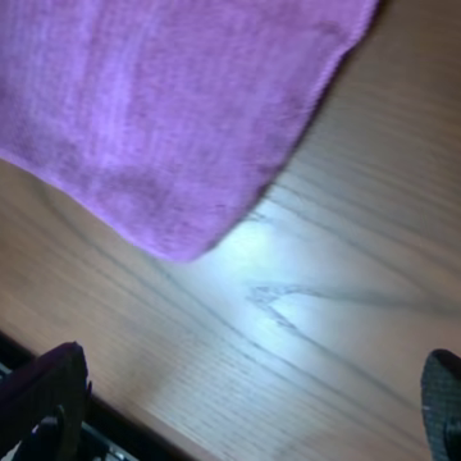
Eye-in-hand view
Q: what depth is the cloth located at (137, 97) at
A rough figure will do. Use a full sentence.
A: From the lens, the cloth is about 244 mm away.
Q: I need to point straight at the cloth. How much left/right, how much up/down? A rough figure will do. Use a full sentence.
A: Pointing the fingers straight at the cloth calls for a shift of 68 mm left and 40 mm up.
